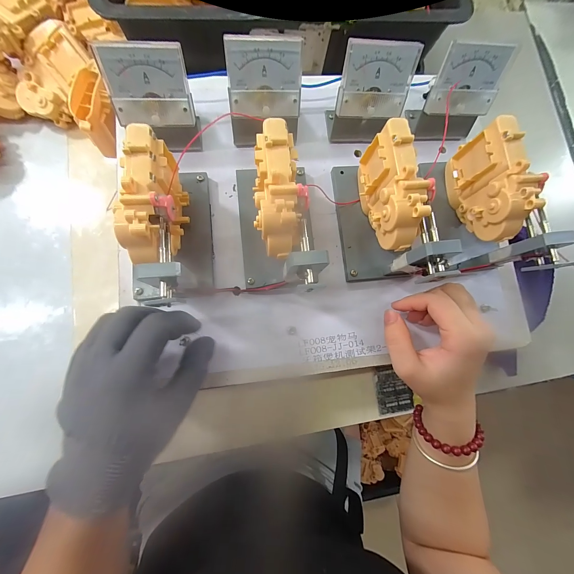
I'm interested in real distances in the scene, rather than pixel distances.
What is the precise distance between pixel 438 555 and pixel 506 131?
405 millimetres

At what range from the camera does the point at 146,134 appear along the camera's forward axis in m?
0.189

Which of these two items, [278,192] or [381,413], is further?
[381,413]

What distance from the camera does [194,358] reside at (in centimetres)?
20.5

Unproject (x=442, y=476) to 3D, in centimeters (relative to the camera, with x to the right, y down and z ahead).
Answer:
(15.0, 18.3, 26.0)

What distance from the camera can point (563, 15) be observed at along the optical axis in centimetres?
45.1

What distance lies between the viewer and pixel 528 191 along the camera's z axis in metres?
0.208

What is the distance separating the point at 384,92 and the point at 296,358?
265 millimetres

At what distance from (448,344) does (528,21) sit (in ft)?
1.947

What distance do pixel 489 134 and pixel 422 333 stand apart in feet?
0.601

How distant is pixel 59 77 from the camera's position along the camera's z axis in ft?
0.986

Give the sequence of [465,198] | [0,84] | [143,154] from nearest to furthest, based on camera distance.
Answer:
[143,154], [465,198], [0,84]

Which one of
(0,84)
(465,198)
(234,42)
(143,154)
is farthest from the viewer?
(0,84)

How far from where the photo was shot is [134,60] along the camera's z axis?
0.684 ft

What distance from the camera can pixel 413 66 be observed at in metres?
0.241

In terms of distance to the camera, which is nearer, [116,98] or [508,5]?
[116,98]

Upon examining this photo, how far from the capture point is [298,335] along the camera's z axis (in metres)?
0.256

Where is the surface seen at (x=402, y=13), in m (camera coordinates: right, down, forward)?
(0.128, -0.303, 0.297)

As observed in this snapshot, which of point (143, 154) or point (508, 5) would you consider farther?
point (508, 5)

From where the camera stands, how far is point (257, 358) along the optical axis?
0.812 feet

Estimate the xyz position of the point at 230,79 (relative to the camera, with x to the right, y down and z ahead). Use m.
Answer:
(-0.048, -0.178, 0.230)

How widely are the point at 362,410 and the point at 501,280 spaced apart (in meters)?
0.209

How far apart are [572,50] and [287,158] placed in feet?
1.983
